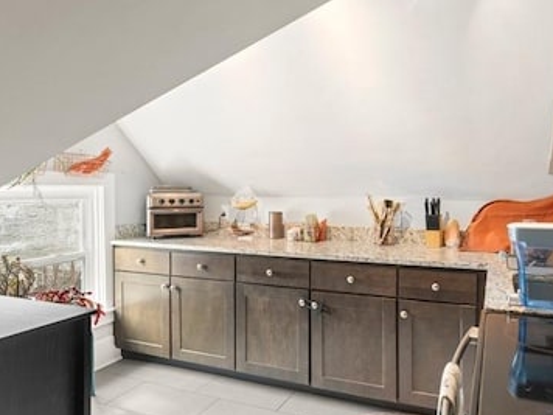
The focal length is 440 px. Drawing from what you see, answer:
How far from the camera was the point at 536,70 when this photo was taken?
214 cm

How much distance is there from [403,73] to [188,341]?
239 cm

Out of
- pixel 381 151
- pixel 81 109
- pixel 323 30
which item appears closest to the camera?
pixel 81 109

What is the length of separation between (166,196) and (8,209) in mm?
1012

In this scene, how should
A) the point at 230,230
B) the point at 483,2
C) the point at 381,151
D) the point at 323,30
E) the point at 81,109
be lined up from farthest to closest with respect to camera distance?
1. the point at 230,230
2. the point at 381,151
3. the point at 323,30
4. the point at 483,2
5. the point at 81,109

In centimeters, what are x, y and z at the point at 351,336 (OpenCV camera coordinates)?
(49, 81, 275)

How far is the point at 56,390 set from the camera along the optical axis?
4.50ft

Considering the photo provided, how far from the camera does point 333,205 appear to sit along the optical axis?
3.52m

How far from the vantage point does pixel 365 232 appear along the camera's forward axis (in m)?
3.36

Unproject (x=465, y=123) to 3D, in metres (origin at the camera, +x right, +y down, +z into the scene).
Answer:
(1.18, -0.52, 2.54)

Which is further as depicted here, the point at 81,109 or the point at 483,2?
the point at 483,2

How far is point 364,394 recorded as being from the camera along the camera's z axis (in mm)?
2699

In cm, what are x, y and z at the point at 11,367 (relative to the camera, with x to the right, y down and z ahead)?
(-67, 41, 127)

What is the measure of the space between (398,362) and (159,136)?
2.47m

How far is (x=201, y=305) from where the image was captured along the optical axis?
3.30 m

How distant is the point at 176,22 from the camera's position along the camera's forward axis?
89 centimetres

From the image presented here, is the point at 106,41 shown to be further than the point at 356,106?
No

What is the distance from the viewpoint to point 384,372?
2.64m

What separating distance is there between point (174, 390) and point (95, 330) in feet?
2.68

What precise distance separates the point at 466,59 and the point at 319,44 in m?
0.84

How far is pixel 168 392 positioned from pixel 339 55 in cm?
244

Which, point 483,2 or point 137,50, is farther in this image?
point 483,2

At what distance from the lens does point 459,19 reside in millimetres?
2085
